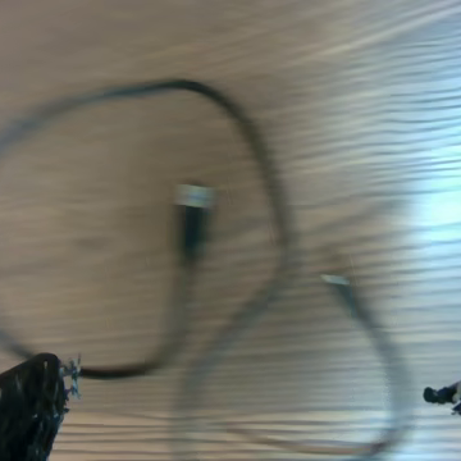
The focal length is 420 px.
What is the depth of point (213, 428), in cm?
27.3
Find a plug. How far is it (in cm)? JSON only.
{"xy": [195, 196], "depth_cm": 24.8}
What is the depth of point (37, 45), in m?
0.254
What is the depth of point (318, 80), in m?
0.223
